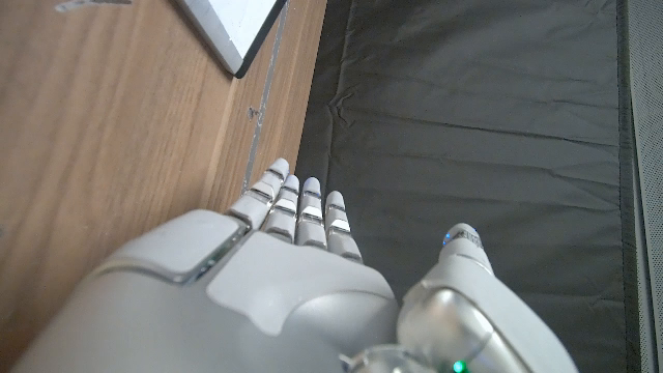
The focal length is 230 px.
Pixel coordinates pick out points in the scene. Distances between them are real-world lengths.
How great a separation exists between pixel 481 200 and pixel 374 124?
316 millimetres

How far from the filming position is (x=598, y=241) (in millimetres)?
568

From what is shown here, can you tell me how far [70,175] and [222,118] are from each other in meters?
0.13

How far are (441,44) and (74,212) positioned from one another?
0.77 m

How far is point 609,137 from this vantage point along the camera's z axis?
604 millimetres

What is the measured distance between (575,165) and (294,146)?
71.1 centimetres

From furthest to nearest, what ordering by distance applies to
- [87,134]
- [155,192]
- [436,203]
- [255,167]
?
[436,203], [255,167], [155,192], [87,134]

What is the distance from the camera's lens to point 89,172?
11.0 centimetres

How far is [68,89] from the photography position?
0.318ft

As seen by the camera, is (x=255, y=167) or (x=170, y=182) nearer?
(x=170, y=182)

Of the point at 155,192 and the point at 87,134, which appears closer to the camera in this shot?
the point at 87,134

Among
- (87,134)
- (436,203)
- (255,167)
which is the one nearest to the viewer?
(87,134)

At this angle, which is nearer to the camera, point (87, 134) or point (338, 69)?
point (87, 134)

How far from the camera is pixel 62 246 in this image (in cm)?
10.3

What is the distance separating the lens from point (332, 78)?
0.60 m

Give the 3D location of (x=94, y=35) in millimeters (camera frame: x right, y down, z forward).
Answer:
(-108, -66, 104)

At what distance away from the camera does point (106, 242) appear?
0.12 meters

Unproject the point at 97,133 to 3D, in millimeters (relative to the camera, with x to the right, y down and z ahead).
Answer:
(-114, -27, 111)

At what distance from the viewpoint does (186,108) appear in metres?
0.17

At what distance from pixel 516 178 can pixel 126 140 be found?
72.9 cm

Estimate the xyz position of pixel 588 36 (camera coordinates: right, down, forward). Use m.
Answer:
(0.704, -0.405, 0.640)

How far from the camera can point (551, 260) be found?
558mm

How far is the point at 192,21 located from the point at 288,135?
11.34 inches
